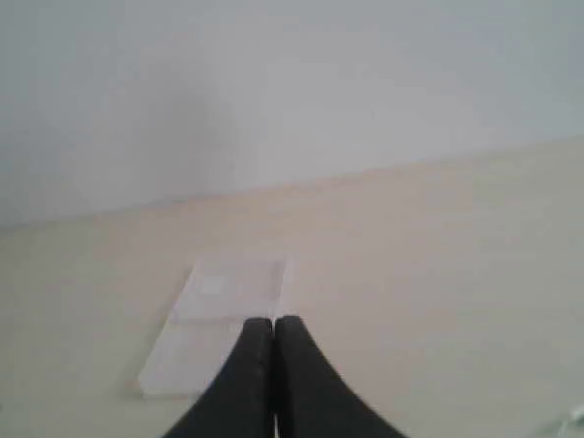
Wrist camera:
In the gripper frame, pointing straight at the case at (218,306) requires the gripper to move down.
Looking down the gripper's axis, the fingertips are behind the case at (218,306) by 0.326 m.
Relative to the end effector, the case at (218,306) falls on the left.
